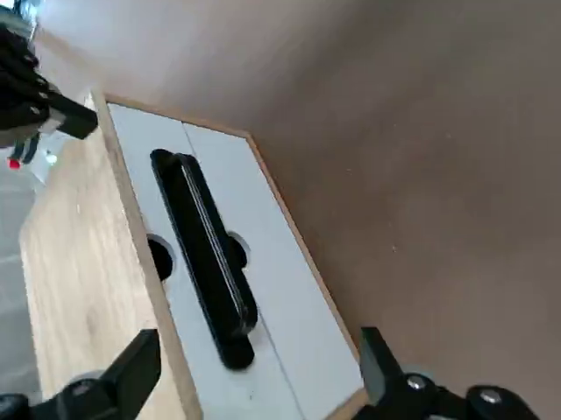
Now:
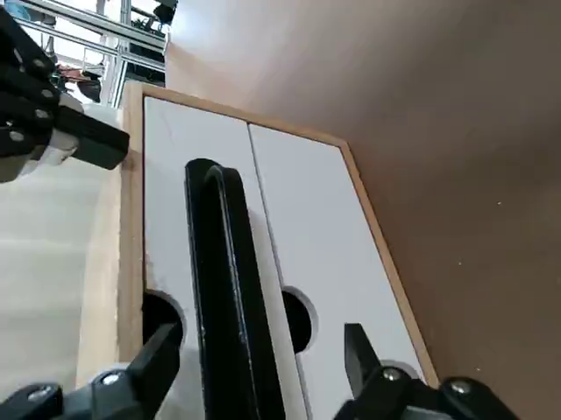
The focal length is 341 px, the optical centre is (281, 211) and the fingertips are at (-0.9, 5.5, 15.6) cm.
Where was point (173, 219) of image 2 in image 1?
[151, 190]
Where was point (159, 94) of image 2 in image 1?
[117, 101]
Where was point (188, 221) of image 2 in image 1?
[161, 192]
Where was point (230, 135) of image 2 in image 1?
[171, 131]
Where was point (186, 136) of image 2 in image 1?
[143, 132]
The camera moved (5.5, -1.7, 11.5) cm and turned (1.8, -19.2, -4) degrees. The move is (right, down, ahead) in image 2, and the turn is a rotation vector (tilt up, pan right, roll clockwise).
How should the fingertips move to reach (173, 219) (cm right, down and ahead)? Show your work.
In image 1: (151, 190)
Lens distortion: small
With the camera's turn undone = (151, 190) rotated by (-1.8, 19.2, 4) degrees = (272, 197)
Shift in x = 272 - 173 = 99 px
Pixels from centre = 272 - 281 = -9 px
Depth = (focal length * move right - pixels from centre * move ahead) / shift = (341 * 5.5 - (-9) * 11.5) / 99 = (1875.5 - (-103.5)) / 99 = 1979 / 99 = 20.0 cm
Right of the camera = (x - centre x) * depth / focal length = (173 - 281) * 20.0 / 341 = -6.3 cm
Down from the camera = (y - centre y) * depth / focal length = (219 - 211) * 20.0 / 341 = 0.5 cm
Offset = (right, down, depth) - fingertips = (-6.3, 0.5, 20.0) - (-0.9, 5.5, 15.6) = (-5.4, -5.0, 4.4) cm
Between the fingers? no
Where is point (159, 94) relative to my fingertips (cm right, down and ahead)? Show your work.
In image 1: (117, 101)
Lens distortion: small
With the camera's turn undone = (117, 101) rotated by (-1.8, 19.2, 4) degrees = (250, 116)
Shift in x = 250 - 159 = 91 px
Pixels from centre = 250 - 281 = -31 px
Depth = (focal length * move right - pixels from centre * move ahead) / shift = (341 * 5.5 - (-31) * 11.5) / 91 = (1875.5 - (-356.5)) / 91 = 2232 / 91 = 24.5 cm
Right of the camera = (x - centre x) * depth / focal length = (159 - 281) * 24.5 / 341 = -8.8 cm
Down from the camera = (y - centre y) * depth / focal length = (94 - 211) * 24.5 / 341 = -8.4 cm
Offset = (right, down, depth) - fingertips = (-8.8, -8.4, 24.5) - (-0.9, 5.5, 15.6) = (-7.9, -13.9, 8.9) cm
Between the fingers? no
